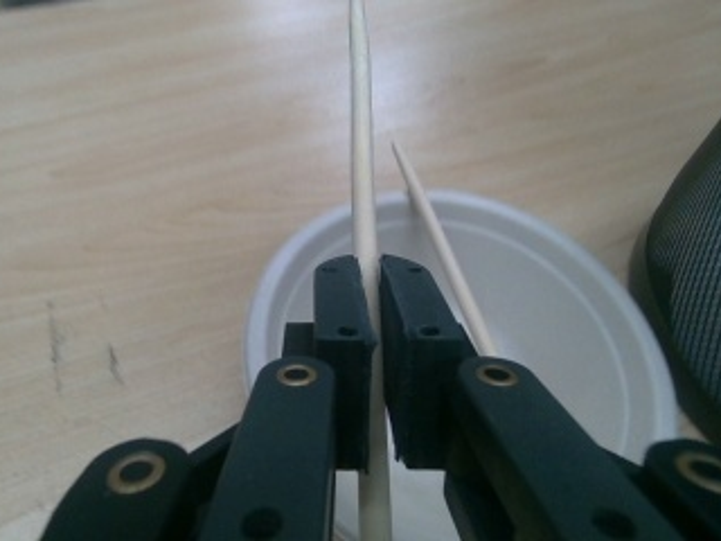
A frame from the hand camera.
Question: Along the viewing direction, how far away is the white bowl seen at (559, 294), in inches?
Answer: 7.8

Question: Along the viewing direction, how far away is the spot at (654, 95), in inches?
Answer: 13.8

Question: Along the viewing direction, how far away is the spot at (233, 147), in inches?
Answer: 10.6

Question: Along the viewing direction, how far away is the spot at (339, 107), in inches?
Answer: 11.9

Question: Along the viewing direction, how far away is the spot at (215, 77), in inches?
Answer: 12.1

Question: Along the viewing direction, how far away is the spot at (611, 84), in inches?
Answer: 13.9

